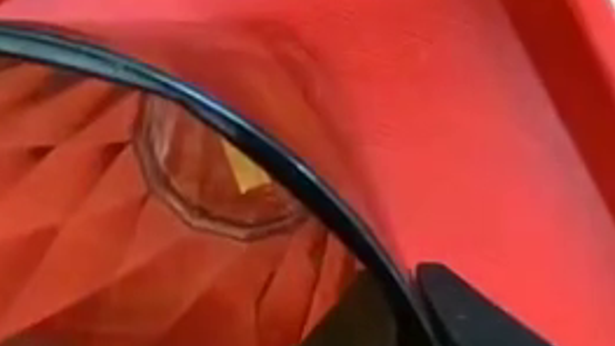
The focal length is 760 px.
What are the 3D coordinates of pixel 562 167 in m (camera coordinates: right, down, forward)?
(0.073, -0.002, 0.214)

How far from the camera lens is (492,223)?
0.220 meters

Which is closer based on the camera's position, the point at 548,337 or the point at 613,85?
the point at 613,85

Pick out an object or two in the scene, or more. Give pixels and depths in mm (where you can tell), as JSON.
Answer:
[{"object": "tray", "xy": [510, 3], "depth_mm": 199}, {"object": "cup", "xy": [17, 260]}]

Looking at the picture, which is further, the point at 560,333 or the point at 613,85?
the point at 560,333

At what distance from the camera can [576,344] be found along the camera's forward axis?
0.228 metres

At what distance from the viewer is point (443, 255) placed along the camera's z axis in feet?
0.734

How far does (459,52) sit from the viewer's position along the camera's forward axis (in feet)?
0.681

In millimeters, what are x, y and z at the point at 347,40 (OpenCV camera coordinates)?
(11, -37, 209)

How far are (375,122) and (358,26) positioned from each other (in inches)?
1.07

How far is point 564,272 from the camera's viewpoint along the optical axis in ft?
0.728

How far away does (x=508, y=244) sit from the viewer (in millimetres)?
221

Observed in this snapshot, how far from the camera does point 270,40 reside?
210mm

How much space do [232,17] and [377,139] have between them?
53 millimetres

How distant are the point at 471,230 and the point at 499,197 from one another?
0.041 feet

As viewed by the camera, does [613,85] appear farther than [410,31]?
No

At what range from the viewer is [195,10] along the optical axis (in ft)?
0.692

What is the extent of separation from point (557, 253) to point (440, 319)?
147mm
